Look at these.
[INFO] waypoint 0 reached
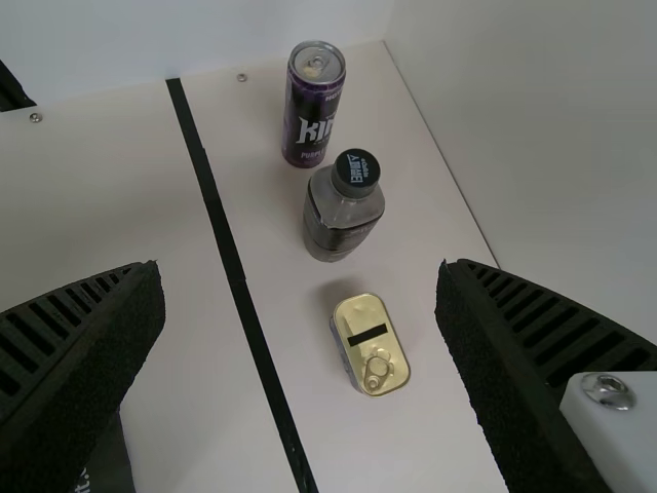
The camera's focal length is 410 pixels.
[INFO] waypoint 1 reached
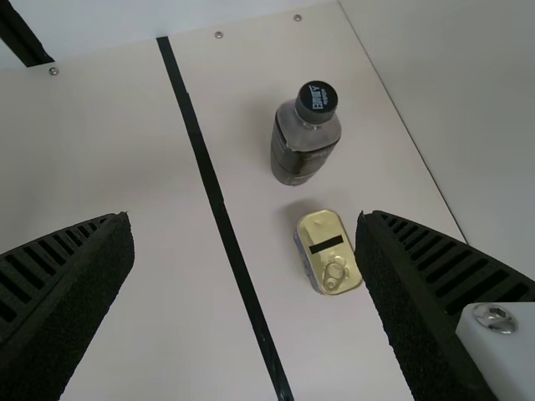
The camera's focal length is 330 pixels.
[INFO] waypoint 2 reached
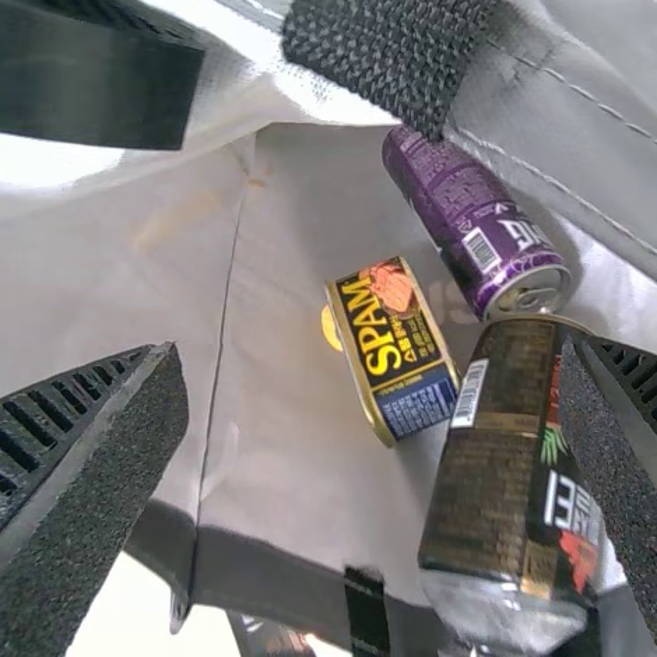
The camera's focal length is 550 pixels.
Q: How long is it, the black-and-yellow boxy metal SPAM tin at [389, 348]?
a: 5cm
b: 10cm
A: b
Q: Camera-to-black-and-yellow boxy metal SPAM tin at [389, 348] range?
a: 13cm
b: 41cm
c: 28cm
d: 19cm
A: c
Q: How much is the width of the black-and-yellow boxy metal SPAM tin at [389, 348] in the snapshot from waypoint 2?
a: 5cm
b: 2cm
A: a
